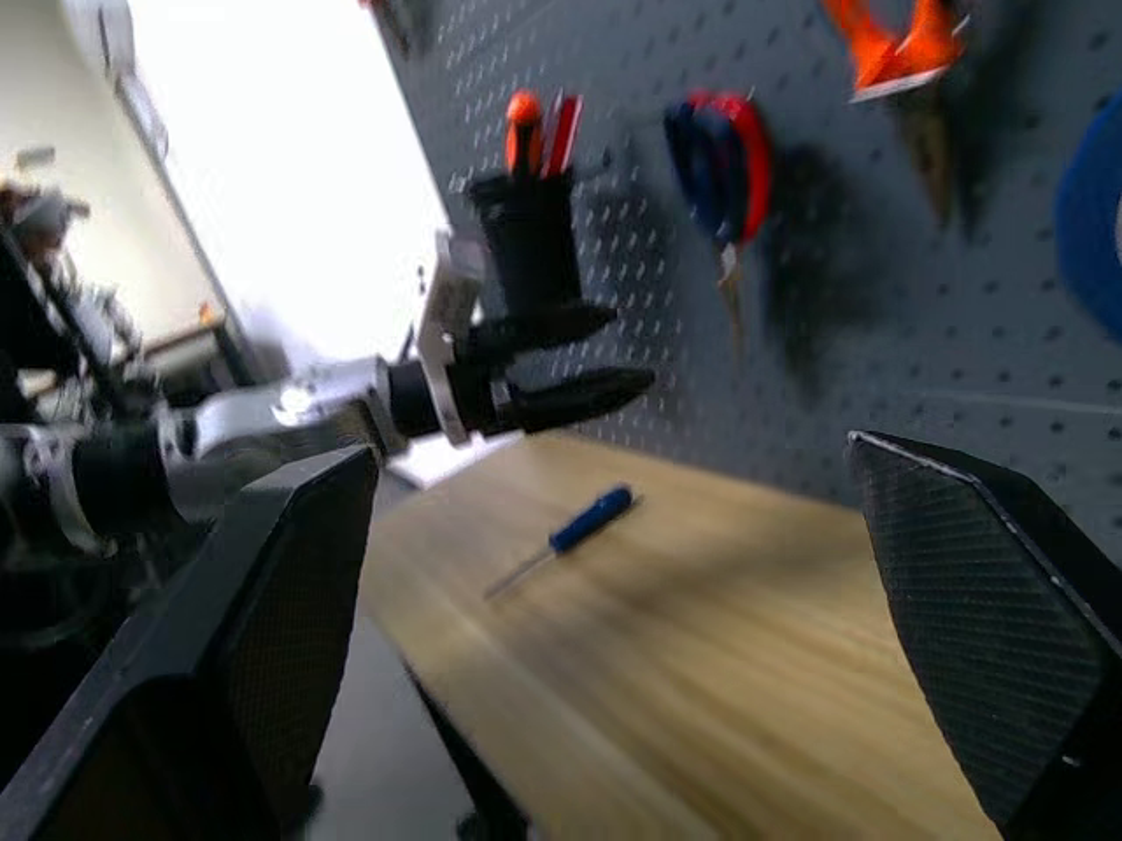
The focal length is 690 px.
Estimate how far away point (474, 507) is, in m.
0.705
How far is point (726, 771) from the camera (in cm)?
31.7
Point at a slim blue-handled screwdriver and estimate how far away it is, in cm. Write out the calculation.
Position in the image: (617, 500)
Edges: (484, 595), (630, 492)
Span in the image = √((630 − 484)² + (595 − 492)²) = 179 px
Physical span ≈ 14.8 cm
Depth = focal length × physical span / span in the image = 690 × 14.8 / 179 = 57.1 cm
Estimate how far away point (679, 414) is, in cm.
59.4
